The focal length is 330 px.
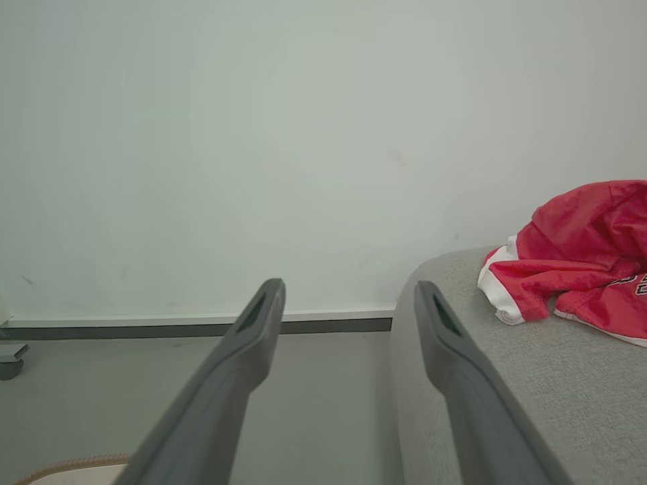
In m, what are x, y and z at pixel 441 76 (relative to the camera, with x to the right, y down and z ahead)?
(0.207, -0.292, 0.580)

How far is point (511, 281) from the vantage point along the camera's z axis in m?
0.297

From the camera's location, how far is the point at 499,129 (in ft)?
1.984

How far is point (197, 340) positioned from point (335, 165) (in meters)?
0.563

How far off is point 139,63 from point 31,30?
19.6 cm

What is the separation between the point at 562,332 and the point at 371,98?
495 mm

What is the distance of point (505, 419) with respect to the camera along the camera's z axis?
57 mm

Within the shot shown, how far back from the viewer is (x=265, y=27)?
57.7cm

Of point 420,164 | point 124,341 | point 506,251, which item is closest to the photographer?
point 506,251

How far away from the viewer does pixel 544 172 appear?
627mm

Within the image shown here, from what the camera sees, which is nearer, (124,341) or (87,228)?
(87,228)

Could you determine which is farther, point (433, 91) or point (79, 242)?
point (79, 242)

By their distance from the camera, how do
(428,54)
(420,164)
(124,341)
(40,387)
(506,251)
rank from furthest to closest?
1. (124,341)
2. (40,387)
3. (420,164)
4. (428,54)
5. (506,251)

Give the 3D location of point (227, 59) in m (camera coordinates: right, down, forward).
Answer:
(-0.165, -0.315, 0.601)

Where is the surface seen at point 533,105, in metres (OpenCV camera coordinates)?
(0.383, -0.253, 0.582)

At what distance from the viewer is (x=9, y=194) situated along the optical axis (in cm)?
73.7

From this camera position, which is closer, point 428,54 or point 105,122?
point 428,54

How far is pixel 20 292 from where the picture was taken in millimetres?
843

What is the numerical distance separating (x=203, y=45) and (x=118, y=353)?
719mm

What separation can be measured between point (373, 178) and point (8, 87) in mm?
704

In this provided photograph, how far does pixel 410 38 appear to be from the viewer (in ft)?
1.845

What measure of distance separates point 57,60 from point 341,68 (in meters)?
0.505

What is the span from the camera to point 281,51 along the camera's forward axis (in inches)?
23.20
